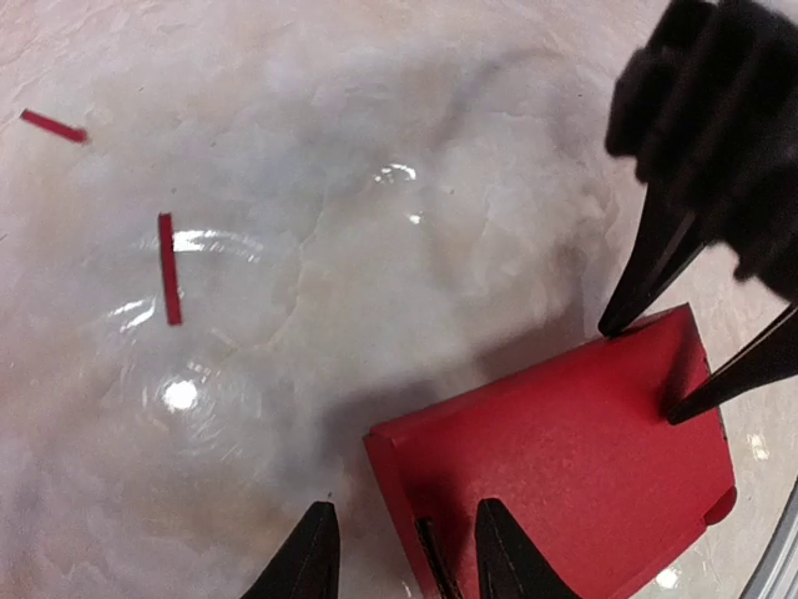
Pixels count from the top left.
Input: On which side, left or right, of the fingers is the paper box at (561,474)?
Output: right
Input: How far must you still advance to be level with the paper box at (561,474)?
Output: 1.6cm
